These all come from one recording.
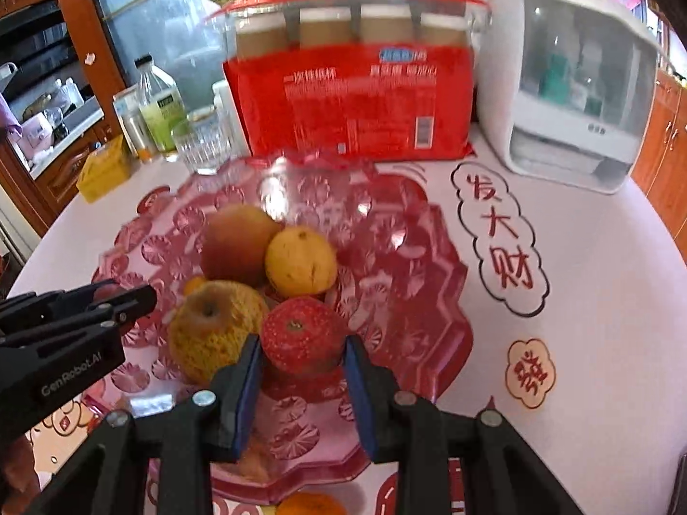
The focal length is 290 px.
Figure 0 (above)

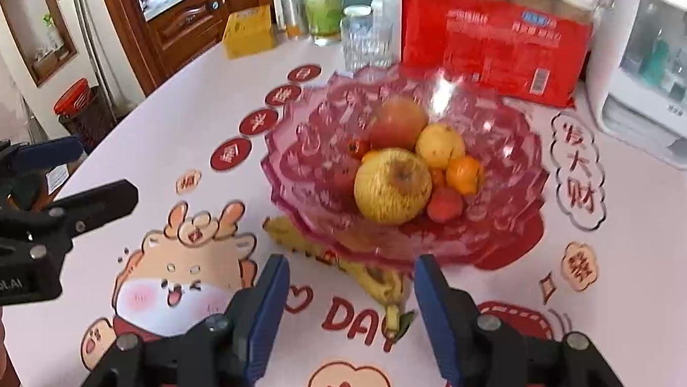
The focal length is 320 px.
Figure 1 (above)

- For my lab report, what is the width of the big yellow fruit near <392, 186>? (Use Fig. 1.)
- 2.7 inches
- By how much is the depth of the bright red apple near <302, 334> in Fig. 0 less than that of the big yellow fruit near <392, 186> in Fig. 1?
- 6.1 inches
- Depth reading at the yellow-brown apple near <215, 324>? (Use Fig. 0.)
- 6.3 inches
